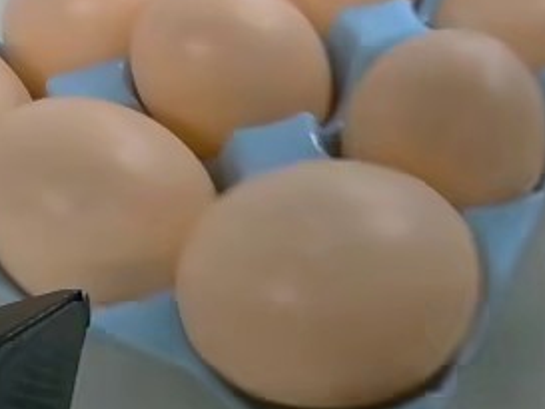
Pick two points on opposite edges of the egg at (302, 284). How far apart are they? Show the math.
Actual size ≈ 4.8 cm
Edge pixels: (176, 284), (480, 284)
Apparent size = 480 − 176 = 304 px
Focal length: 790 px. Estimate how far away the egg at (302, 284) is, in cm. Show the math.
Depth = focal length × actual size ÷ apparent size = 790 × 4.8 ÷ 304 = 12.5 cm
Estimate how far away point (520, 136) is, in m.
0.149
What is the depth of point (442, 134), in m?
0.146
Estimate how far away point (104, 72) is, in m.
0.172
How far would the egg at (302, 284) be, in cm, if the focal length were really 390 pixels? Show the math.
Depth = focal length × actual size ÷ apparent size = 390 × 4.8 ÷ 304 = 6.2 cm
